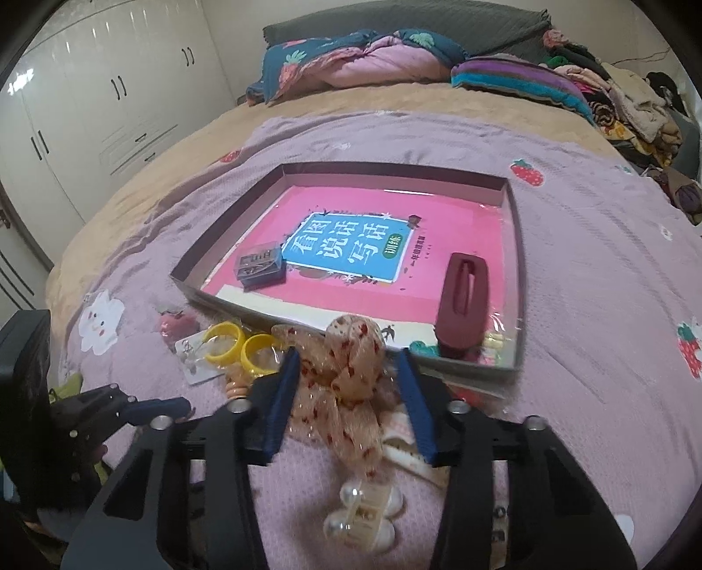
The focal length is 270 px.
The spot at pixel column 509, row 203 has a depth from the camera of 0.233 metres.
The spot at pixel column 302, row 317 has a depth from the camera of 0.216 metres.
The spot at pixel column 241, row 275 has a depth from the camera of 0.238 metres.
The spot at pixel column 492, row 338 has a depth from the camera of 0.174 metres.
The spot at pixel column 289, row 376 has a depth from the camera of 0.098 metres.
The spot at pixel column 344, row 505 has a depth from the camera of 0.121 metres.
